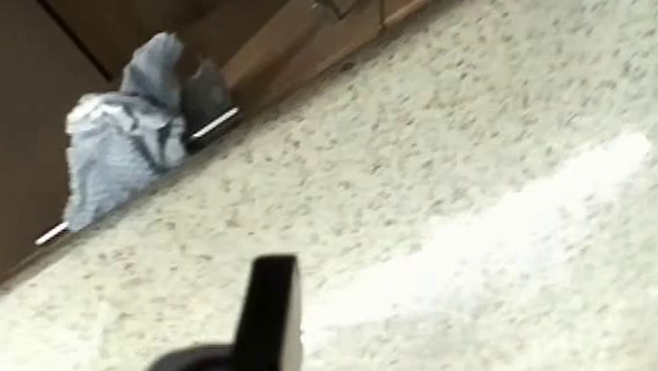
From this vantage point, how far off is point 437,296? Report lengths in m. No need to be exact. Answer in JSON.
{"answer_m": 0.64}

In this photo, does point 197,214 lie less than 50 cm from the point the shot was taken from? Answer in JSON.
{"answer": false}

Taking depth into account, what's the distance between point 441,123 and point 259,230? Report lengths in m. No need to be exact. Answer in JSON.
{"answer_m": 0.14}

